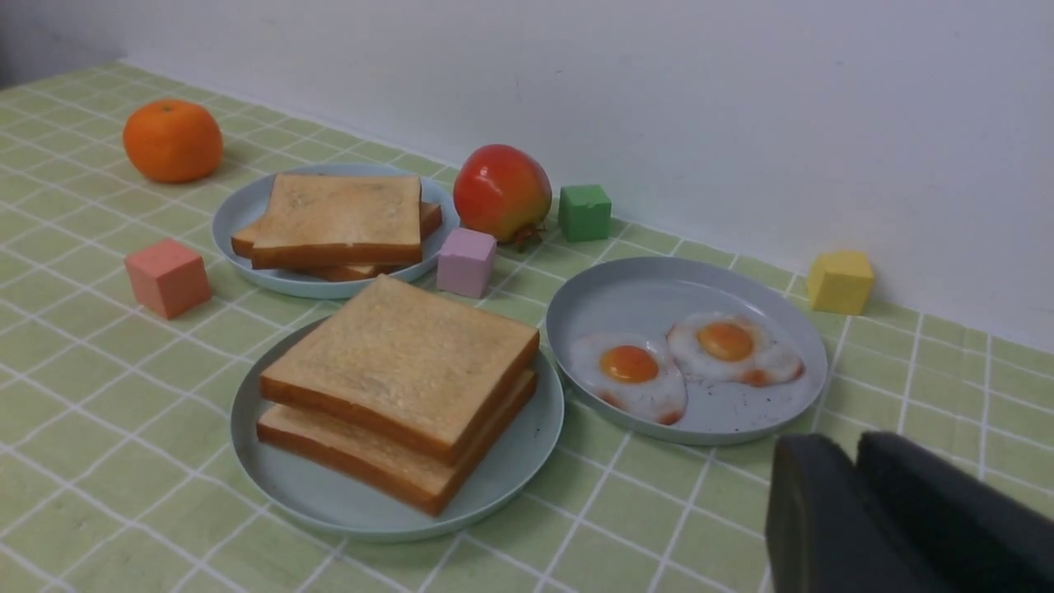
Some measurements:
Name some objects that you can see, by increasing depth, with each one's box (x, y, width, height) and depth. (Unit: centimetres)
toast slice: [257, 370, 280, 146], 38.4 cm
gray plate: [231, 320, 333, 222], 39.7 cm
toast slice: [260, 274, 280, 190], 41.9 cm
fried egg: [569, 333, 118, 92], 47.7 cm
pink cube: [124, 239, 87, 81], 49.3 cm
fried egg: [667, 312, 137, 75], 50.7 cm
pink cube: [436, 228, 61, 71], 53.3 cm
yellow cube: [806, 250, 68, 65], 55.0 cm
toast slice: [251, 174, 172, 95], 55.5 cm
toast slice: [231, 202, 212, 80], 55.7 cm
gray plate: [545, 257, 283, 189], 56.0 cm
red apple: [453, 144, 100, 106], 56.1 cm
green cube: [557, 184, 55, 58], 61.1 cm
gray plate: [212, 163, 247, 136], 61.4 cm
orange fruit: [123, 99, 100, 85], 62.0 cm

